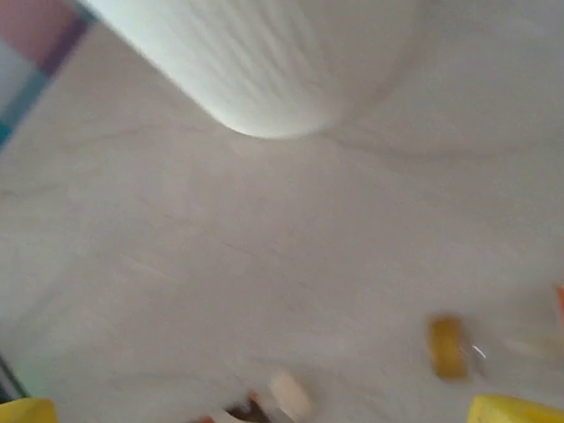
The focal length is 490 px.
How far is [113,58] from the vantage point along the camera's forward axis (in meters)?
0.554

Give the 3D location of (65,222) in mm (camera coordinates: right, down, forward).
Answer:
(-225, 11, 494)

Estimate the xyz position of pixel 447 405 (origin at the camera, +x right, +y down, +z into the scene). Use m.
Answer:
(0.107, 0.126, 0.315)

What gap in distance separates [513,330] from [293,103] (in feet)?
0.720

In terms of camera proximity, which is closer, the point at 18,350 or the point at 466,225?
the point at 466,225

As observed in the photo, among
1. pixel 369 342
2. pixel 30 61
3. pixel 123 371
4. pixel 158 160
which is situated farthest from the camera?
pixel 30 61

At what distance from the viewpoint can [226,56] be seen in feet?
1.038

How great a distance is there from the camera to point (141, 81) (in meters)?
0.524

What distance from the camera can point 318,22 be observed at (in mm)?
308

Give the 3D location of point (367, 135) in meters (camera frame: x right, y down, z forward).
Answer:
(0.069, -0.061, 0.405)

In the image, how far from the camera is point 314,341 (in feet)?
1.180

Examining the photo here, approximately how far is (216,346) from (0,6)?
0.477 m

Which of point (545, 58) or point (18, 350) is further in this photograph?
point (18, 350)

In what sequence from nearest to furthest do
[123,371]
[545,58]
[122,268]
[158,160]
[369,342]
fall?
[369,342] < [545,58] < [123,371] < [122,268] < [158,160]

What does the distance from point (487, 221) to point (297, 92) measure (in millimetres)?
163

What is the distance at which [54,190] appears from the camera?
0.516 m

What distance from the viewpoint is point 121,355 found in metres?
0.414

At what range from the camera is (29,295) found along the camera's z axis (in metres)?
0.477

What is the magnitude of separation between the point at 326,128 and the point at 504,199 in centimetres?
15.1

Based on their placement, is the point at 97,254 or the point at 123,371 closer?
the point at 123,371

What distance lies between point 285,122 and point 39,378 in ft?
1.075

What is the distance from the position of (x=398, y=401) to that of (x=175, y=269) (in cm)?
21.2

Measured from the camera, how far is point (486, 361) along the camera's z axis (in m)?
0.317
